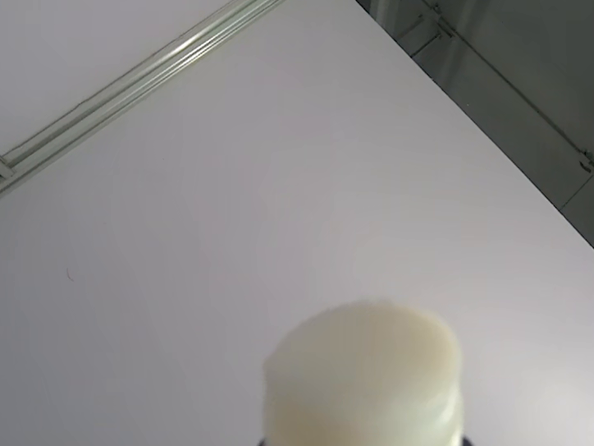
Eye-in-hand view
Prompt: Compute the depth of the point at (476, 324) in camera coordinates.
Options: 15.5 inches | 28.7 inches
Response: 28.7 inches

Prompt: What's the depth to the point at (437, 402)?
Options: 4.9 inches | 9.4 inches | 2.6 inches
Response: 2.6 inches

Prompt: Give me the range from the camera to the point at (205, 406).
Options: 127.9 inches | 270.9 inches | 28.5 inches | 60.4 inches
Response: 28.5 inches

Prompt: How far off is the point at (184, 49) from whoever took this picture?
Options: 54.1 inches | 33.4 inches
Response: 33.4 inches

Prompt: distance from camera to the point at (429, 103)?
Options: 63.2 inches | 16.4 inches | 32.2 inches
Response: 32.2 inches

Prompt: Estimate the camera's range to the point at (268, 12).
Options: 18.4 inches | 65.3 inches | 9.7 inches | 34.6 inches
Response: 34.6 inches

